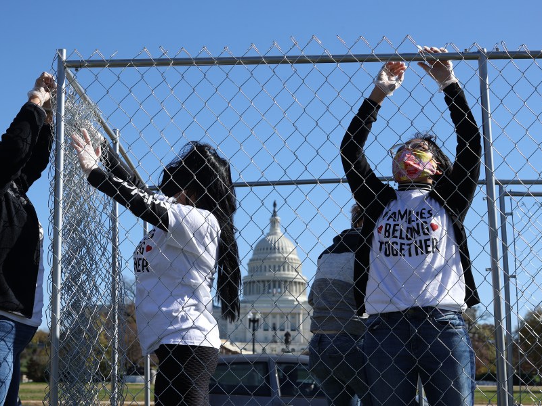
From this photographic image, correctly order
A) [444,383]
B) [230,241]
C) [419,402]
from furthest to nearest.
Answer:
[419,402], [230,241], [444,383]

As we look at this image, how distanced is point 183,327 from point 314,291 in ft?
3.70

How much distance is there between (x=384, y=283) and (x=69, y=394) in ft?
5.36

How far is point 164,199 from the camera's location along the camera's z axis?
3.08 m

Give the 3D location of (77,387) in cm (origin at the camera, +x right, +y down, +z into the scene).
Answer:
(-96, 92, 331)

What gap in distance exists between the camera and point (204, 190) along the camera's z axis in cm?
315

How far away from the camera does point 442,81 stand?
3.11 meters

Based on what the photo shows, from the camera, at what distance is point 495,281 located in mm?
2917

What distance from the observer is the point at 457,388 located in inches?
105

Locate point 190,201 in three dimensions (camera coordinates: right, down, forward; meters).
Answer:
(-0.38, 0.00, 3.14)

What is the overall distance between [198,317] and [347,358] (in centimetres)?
114

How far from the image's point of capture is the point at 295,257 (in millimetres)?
64297

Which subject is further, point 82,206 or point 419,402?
point 419,402

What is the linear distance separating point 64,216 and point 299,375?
174 inches

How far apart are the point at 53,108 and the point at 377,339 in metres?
1.91

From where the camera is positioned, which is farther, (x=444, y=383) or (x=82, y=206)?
(x=82, y=206)

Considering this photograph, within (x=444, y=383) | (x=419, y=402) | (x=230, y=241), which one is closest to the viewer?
(x=444, y=383)

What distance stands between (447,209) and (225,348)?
34.2 meters

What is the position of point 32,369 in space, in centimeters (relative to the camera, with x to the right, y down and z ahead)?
(-1481, 1036, 4111)

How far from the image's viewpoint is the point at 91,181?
2.90m

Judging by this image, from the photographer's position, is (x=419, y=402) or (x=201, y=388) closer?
(x=201, y=388)

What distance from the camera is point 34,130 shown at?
2.85 metres

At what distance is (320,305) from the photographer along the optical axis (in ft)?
12.5
